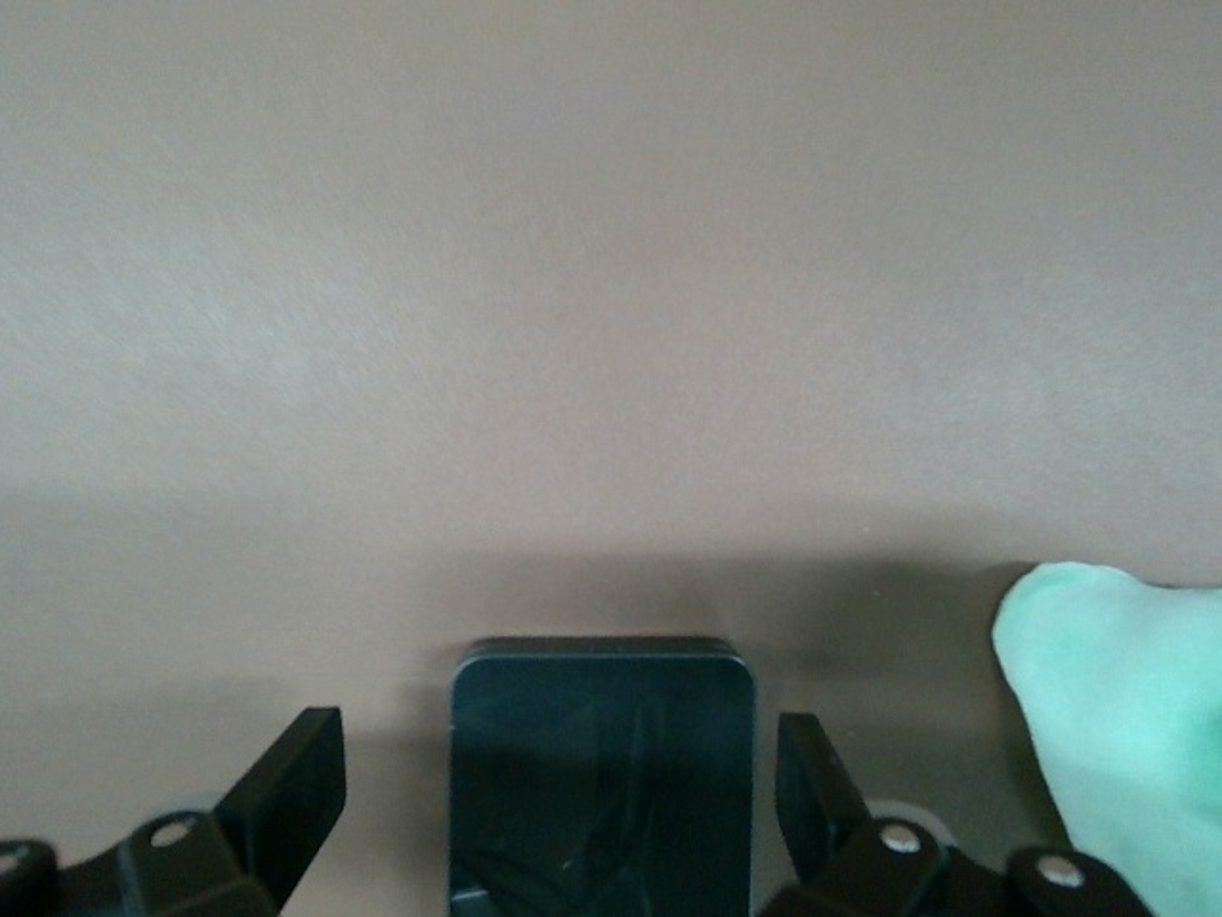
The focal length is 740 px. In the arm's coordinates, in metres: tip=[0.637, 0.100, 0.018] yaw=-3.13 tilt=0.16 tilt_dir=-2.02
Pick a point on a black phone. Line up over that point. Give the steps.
Black phone: at (600, 784)
Spot straight below the gripper: (566, 715)
Gap right in the picture ≈ 0.008 m
Gap up in the picture ≈ -0.016 m
Picture right, in the arm's axes = (cos(yaw), sin(yaw)) = (cos(-3.13), sin(-3.13)) = (-1.000, -0.012)
Picture up, in the arm's axes = (-sin(yaw), cos(yaw)) = (0.012, -1.000)
Move = gap right * picture right + gap up * picture up = 0.008 * (-1.000, -0.012) + (-0.016) * (0.012, -1.000) = (-0.008, 0.016) m
New position = tip + move = (0.637, 0.100) + (-0.008, 0.016) = (0.629, 0.116) m
Length of the move = sqrt((-0.008)^2 + 0.016^2) = 0.018 m
Lined up before the move (within 0.02 m)? 0.018 < 0.02, so yes
